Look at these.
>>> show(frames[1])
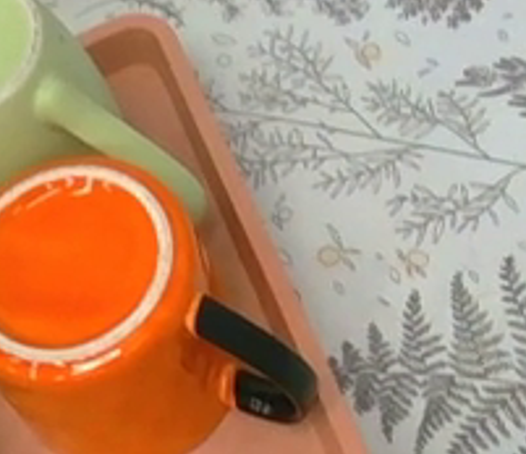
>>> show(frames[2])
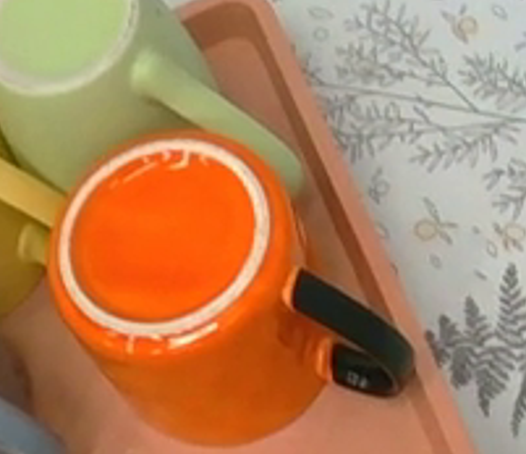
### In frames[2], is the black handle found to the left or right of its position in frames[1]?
Right

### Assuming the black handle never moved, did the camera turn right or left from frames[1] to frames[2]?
Left

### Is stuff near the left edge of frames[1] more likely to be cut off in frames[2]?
No

